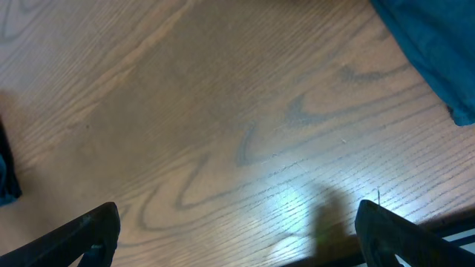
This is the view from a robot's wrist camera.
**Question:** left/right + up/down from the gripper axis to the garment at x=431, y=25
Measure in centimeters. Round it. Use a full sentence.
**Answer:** To aim the arm at the garment at x=431, y=25, jog it 19 cm right and 7 cm up.

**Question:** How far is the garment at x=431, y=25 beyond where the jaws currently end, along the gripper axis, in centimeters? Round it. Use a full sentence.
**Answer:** Along where the gripper points, the separation between its tips and the garment at x=431, y=25 is 19 cm.

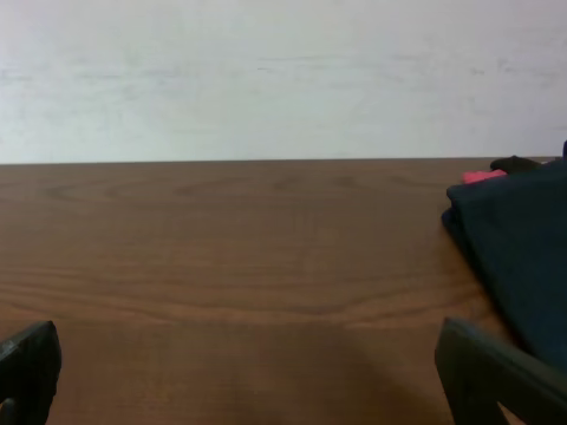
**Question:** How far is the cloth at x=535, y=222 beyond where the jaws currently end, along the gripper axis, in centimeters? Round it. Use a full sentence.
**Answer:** Along where the gripper points, the separation between its tips and the cloth at x=535, y=222 is 24 cm.

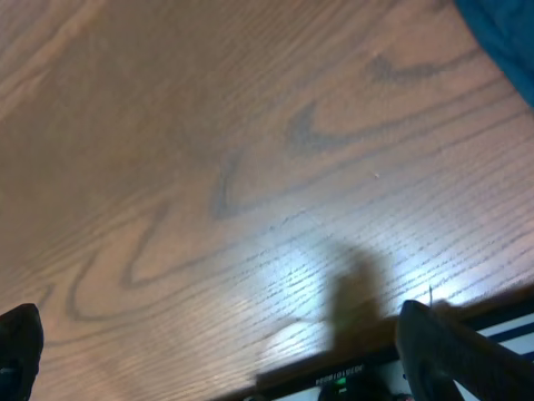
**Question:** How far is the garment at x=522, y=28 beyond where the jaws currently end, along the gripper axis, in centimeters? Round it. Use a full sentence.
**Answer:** Along where the gripper points, the separation between its tips and the garment is 17 cm.

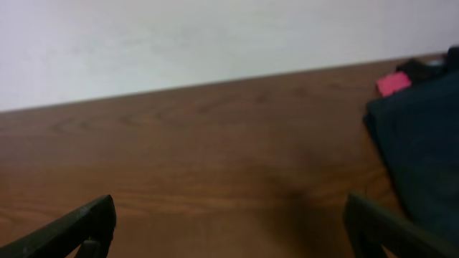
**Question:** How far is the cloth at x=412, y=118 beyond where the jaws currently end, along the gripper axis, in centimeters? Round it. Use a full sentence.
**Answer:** Along where the gripper points, the separation between its tips and the cloth at x=412, y=118 is 25 cm.

